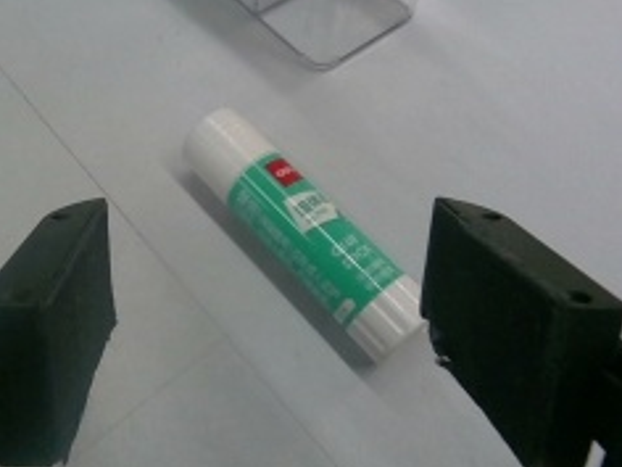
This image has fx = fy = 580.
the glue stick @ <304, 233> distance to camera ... 17.7cm
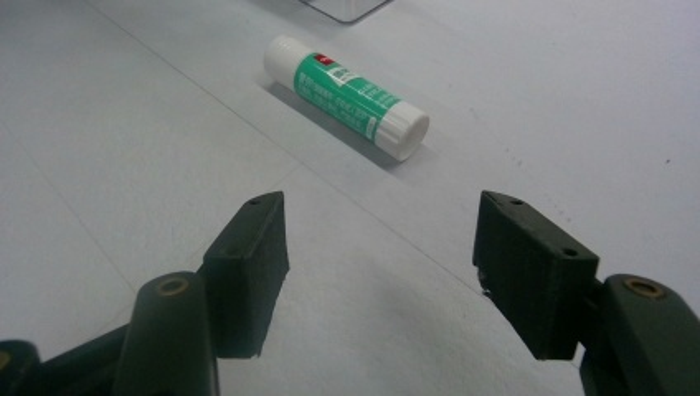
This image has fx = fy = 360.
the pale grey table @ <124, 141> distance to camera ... 19.4cm
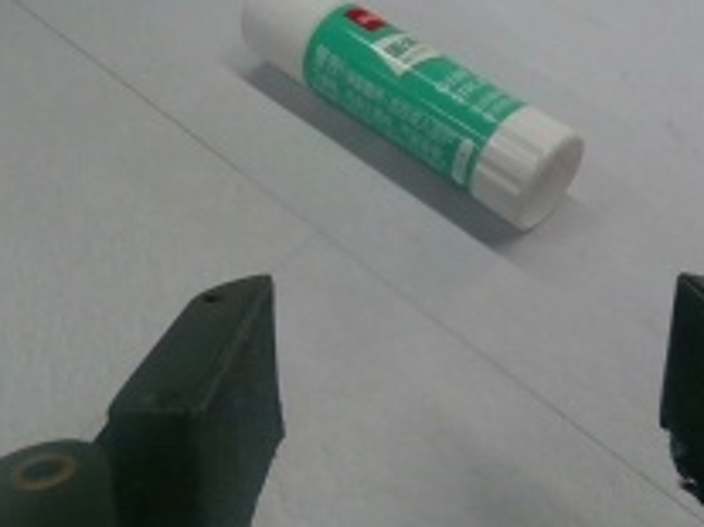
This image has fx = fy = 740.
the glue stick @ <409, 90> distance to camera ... 17.5cm
